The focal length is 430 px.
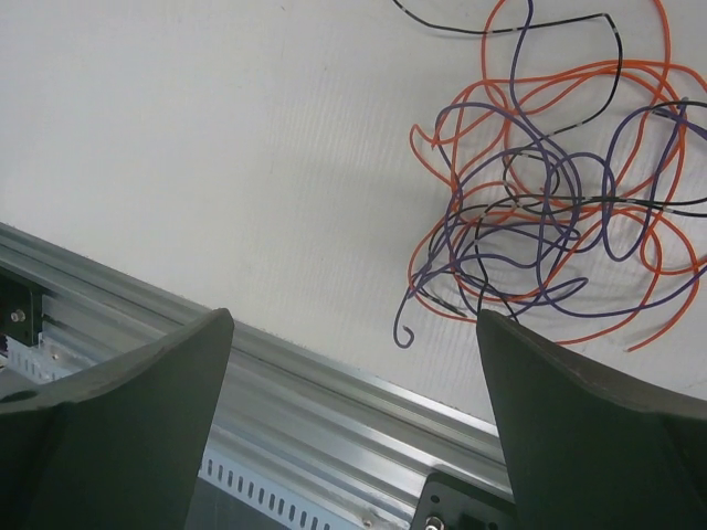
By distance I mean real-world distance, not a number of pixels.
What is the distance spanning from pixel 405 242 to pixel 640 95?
5.79 inches

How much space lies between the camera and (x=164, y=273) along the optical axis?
0.367 meters

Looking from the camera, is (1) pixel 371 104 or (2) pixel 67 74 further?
(2) pixel 67 74

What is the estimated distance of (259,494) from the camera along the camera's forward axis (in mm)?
371

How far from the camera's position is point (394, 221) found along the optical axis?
284mm

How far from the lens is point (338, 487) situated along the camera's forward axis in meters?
0.337

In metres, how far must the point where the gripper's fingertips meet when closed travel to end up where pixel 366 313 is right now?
0.157

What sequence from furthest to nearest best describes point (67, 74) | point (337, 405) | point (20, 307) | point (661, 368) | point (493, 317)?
point (20, 307) > point (67, 74) > point (337, 405) > point (661, 368) > point (493, 317)

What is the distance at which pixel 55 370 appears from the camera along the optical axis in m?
0.446

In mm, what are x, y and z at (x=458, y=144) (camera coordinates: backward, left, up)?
(-260, -59, 72)

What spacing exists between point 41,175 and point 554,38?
0.438 m

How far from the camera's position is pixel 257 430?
1.178ft

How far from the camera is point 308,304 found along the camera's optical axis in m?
0.321

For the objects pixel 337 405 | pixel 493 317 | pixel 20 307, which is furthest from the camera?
pixel 20 307

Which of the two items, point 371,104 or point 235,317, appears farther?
point 235,317

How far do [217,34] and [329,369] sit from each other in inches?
10.11

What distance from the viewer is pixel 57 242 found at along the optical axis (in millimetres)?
412

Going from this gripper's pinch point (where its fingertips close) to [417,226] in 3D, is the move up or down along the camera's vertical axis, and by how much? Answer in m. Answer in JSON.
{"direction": "up", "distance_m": 0.042}

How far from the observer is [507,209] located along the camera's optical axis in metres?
0.255

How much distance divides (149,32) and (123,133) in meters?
0.081

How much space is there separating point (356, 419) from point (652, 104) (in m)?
0.269

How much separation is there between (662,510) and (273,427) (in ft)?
1.069

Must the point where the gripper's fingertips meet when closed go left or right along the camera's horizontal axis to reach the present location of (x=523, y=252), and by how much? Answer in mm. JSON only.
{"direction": "right", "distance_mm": 98}

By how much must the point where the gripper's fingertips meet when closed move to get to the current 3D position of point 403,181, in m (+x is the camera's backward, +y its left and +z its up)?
(-0.127, -0.029, 0.070)

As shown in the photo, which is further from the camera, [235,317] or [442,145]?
[235,317]

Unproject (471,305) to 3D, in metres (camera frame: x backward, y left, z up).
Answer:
(-0.276, -0.071, -0.026)

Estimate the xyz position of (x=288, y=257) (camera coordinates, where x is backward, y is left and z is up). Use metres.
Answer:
(-0.319, 0.052, 0.005)
